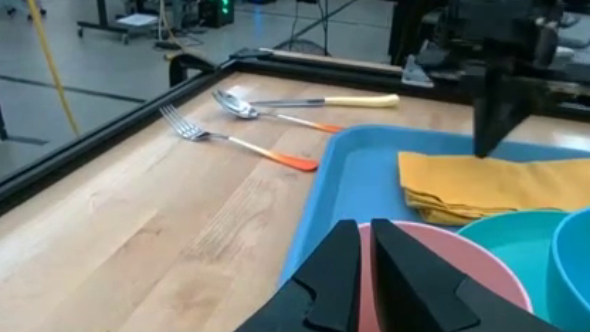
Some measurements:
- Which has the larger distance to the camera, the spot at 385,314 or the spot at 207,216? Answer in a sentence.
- The spot at 207,216 is further.
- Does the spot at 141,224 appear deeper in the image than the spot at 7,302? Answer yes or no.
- Yes
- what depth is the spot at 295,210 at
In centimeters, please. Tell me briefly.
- Somewhere near 41.6cm.
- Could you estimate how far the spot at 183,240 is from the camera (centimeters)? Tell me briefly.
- Estimated at 37.4cm.
